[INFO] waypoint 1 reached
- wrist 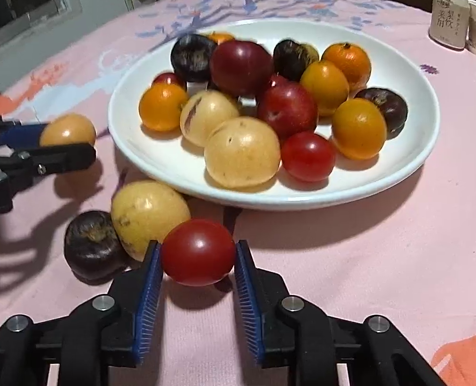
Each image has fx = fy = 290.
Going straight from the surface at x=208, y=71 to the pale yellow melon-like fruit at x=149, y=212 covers 129 mm.
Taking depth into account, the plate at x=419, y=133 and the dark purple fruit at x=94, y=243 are 206 mm apart.
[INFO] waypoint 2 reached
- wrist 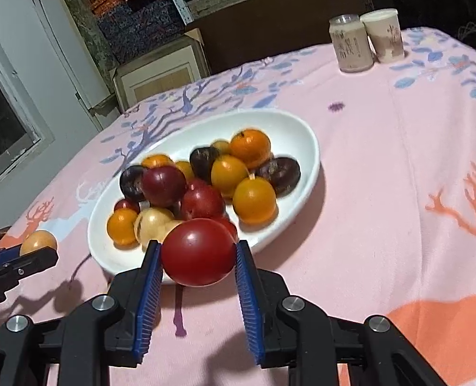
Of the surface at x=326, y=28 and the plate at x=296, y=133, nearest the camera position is the plate at x=296, y=133.
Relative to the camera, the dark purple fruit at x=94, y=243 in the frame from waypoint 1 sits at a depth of 138 mm.
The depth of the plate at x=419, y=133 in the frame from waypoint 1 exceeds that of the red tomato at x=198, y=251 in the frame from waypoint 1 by 50 mm.
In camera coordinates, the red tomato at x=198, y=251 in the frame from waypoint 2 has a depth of 114 mm.
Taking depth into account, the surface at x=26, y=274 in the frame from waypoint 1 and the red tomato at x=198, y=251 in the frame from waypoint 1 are 126 mm apart.
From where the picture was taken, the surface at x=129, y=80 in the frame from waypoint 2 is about 1541 mm away.
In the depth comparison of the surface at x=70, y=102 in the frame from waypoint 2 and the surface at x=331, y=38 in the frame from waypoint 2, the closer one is the surface at x=331, y=38 in the frame from waypoint 2.
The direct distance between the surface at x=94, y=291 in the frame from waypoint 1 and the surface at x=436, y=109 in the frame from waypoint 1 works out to 242 mm.
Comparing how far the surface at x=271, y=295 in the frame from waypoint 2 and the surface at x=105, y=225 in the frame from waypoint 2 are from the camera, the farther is the surface at x=105, y=225 in the frame from waypoint 2.
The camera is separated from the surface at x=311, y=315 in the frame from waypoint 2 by 75 mm.
